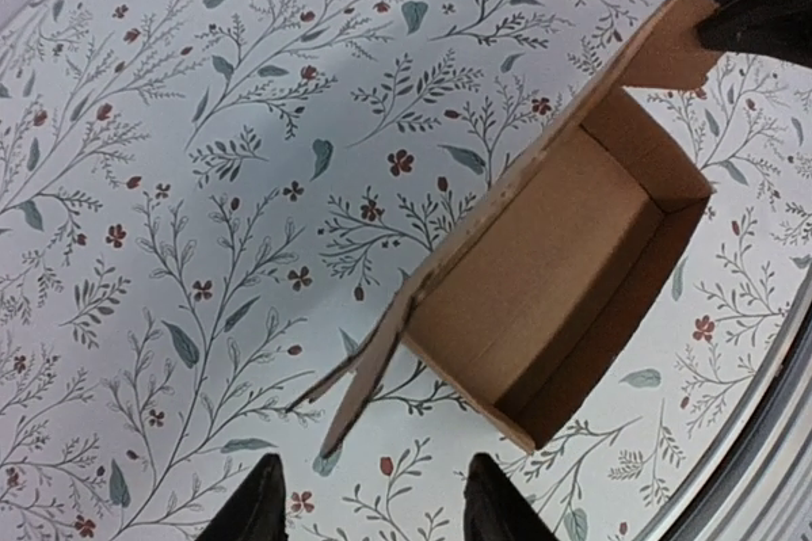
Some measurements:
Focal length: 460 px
**I need the approach-axis distance from the fingertips to the box at pixel (540, 285). Reply in plain English.**
Close to 6.3 in.

**To get my fingers lined up with the box at pixel (540, 285), which way and how far do I move sideways? Reply in plain English.**
Should be 3.7 in to the right.

